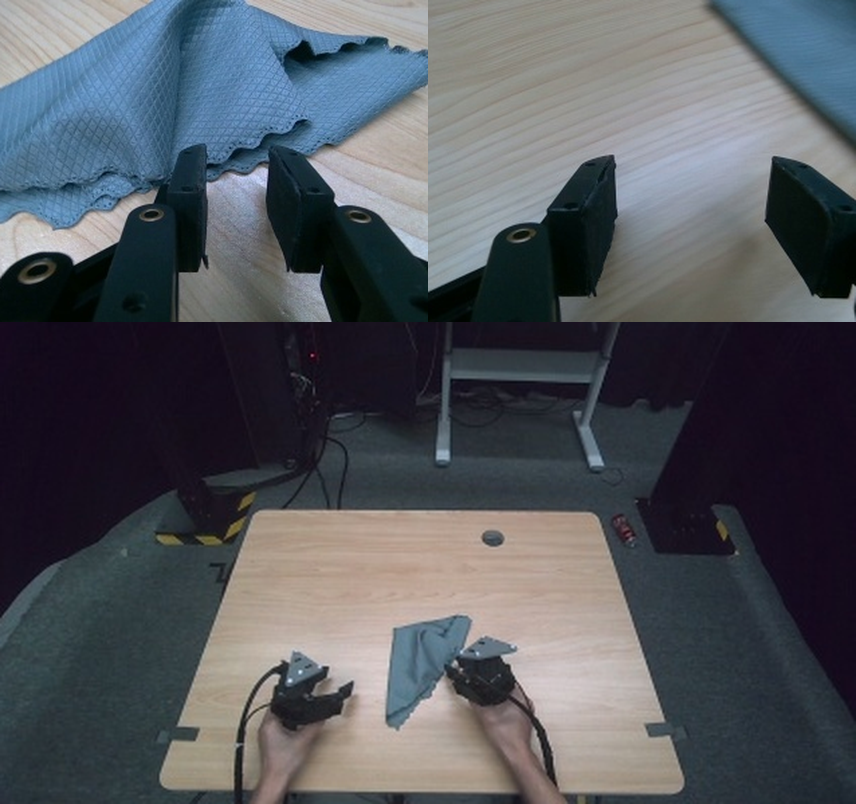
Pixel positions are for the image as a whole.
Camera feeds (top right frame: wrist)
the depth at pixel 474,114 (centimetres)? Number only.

13.8

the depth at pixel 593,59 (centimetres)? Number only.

15.9

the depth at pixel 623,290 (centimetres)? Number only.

10.1

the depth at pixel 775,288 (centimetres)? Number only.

10.1

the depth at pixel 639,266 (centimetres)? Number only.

10.5

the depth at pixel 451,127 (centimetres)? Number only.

13.4

